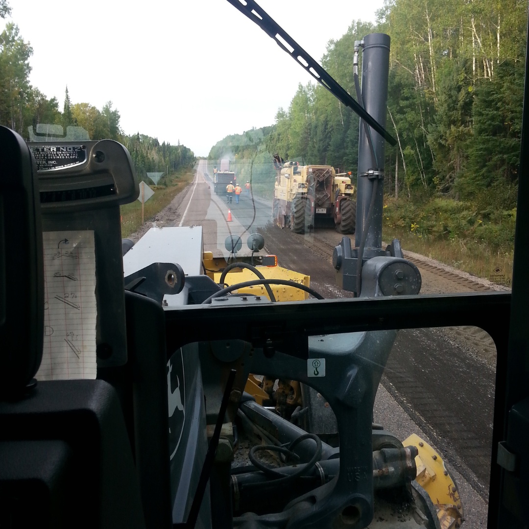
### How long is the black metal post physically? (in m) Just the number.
0.96

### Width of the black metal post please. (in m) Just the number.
0.10

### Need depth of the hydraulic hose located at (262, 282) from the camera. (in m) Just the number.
4.18

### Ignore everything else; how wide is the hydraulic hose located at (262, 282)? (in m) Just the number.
0.02

